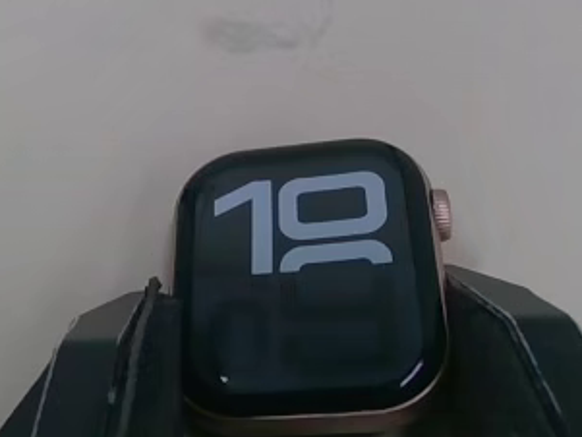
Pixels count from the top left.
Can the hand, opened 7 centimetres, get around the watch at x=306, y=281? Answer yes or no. yes
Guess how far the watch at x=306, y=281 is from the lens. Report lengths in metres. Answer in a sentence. In camera coordinates, the watch at x=306, y=281 has a depth of 0.092 metres.
